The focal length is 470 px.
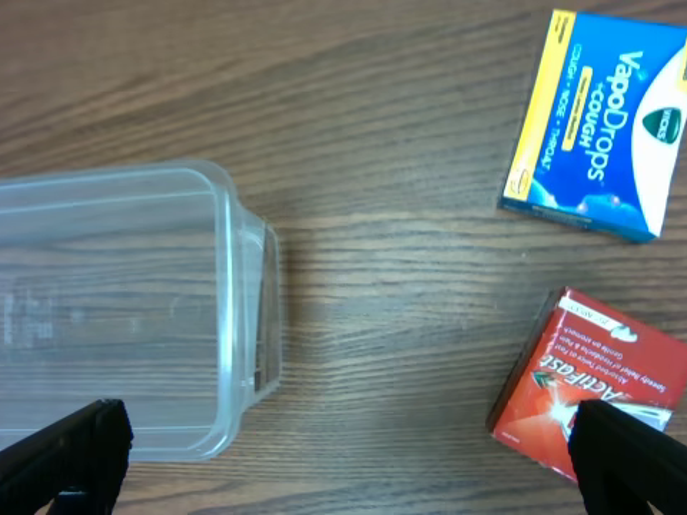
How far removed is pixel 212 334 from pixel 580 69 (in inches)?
10.68

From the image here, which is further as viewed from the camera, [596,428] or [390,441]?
[390,441]

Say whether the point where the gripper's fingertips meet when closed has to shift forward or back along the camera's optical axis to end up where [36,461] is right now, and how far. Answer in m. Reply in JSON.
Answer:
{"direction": "back", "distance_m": 0.025}

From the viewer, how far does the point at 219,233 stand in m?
0.210

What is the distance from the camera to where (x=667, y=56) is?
9.59 inches

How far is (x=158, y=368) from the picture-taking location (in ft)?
1.025

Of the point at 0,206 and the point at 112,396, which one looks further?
the point at 112,396

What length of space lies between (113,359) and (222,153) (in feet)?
0.528

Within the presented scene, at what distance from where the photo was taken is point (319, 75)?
0.314 metres

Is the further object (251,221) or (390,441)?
(390,441)

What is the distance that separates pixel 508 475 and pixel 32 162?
0.396 meters

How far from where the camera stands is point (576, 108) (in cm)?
25.0

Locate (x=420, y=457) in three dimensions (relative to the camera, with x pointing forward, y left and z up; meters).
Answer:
(0.275, -0.045, -0.118)

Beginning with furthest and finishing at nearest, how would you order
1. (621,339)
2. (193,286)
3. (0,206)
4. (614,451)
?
(193,286), (0,206), (621,339), (614,451)

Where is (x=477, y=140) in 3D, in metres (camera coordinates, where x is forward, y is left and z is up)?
(0.288, -0.083, 0.073)

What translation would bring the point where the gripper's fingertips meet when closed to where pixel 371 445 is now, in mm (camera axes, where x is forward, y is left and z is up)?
(186, -17, -79)

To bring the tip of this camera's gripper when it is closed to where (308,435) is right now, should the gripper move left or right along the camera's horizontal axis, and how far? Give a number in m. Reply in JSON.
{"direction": "left", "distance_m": 0.022}

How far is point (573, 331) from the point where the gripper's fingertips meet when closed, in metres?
0.185

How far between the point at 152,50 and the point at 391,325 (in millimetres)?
266

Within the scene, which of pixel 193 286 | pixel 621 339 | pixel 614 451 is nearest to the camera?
pixel 614 451

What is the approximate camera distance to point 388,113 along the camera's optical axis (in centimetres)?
30.1

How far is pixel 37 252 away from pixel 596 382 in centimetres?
37.5

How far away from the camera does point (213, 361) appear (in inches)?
12.03

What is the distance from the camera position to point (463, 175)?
28.8 cm

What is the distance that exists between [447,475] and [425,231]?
0.477ft

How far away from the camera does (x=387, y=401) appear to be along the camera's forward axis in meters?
0.282

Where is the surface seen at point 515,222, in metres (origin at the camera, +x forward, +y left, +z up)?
(0.278, -0.104, 0.021)
